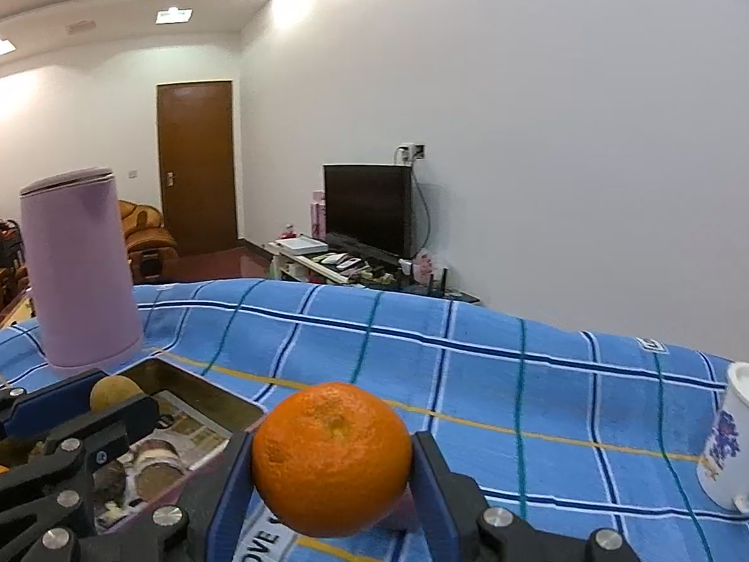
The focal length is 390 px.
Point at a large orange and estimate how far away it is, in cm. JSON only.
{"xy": [333, 454], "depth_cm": 9.7}
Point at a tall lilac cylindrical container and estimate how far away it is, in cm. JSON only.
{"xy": [75, 253], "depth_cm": 34.7}
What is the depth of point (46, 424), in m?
0.136
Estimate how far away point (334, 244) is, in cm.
231.7
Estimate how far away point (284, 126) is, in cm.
294.3
